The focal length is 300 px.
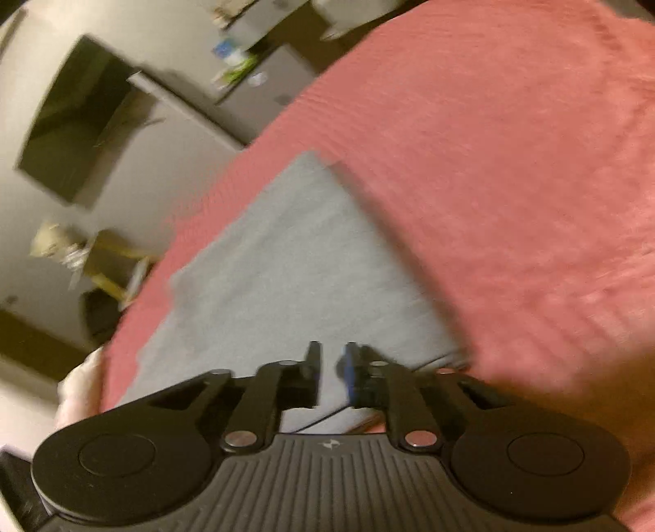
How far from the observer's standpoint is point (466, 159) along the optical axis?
20.9 centimetres

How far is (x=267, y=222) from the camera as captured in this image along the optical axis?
11.35 inches

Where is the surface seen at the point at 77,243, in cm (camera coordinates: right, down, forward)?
(-183.2, -25.4, 161.9)

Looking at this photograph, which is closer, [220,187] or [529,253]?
[529,253]

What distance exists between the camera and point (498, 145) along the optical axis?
19.3cm

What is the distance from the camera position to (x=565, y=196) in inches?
5.74

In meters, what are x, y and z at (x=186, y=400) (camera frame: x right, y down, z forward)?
(-0.042, 0.034, 0.075)

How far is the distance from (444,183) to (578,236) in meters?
0.110

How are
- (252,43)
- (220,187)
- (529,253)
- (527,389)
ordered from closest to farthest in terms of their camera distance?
(527,389) → (529,253) → (220,187) → (252,43)

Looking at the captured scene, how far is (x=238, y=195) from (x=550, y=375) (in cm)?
46.7

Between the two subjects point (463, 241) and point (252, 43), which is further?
point (252, 43)

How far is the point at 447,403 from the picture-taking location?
0.073m

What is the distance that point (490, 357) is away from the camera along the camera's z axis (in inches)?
5.75

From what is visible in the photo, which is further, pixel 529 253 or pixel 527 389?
pixel 529 253

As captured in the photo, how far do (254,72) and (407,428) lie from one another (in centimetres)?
150.3

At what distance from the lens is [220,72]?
4.412 ft

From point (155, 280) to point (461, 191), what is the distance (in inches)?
25.00

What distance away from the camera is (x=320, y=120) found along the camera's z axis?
1.299 feet

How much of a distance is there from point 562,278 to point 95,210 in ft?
7.879

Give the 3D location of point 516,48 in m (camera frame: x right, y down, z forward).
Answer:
(0.193, -0.244, 0.211)

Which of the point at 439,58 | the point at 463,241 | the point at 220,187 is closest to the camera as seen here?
the point at 463,241

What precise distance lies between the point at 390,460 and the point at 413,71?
15.38 inches

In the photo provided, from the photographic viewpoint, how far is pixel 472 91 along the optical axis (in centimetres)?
23.0
